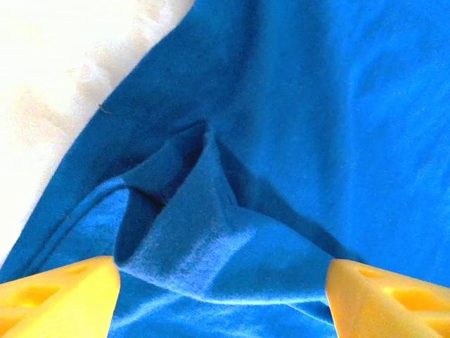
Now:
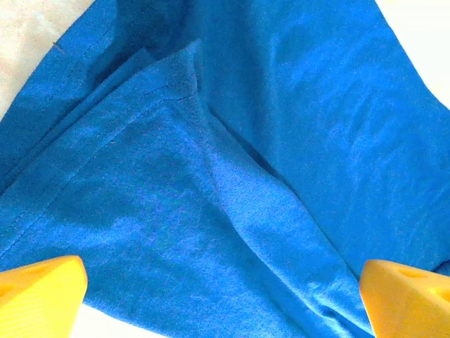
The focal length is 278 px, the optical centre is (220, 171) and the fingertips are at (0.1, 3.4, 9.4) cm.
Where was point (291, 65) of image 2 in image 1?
[374, 99]
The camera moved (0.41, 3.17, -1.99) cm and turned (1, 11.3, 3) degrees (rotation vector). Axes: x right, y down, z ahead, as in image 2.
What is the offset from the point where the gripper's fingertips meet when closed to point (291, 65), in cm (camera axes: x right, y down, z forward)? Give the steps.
In image 1: (374, 99)
Lens distortion: small
With the camera's turn undone = (374, 99) rotated by (-1, -11.3, -3) degrees = (305, 104)
Shift in y = 104 - 65 = 39 px
Pixels from centre = 104 - 171 = -67 px
Depth = (focal length × move down - pixels from centre × move ahead) / shift = (278 × 3.17 - (-67) × (-1.99)) / 39 = (881.26 - 133.33) / 39 = 747.93 / 39 = 19.2 cm
Right of the camera = (x - centre x) × depth / focal length = (291 - 220) × 19.2 / 278 = 4.9 cm
Down from the camera = (y - centre y) × depth / focal length = (65 - 171) × 19.2 / 278 = -7.3 cm
From the fingertips = (right, down, depth) - fingertips = (4.9, -7.3, 19.2) - (0.1, 3.4, 9.4) = (4.8, -10.7, 9.8) cm
If I closed now, would that point be between the fingertips? no
